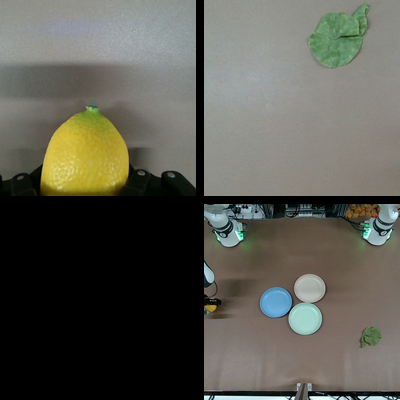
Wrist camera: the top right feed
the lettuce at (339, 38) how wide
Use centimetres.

12.0 centimetres

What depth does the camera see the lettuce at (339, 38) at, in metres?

0.614 metres

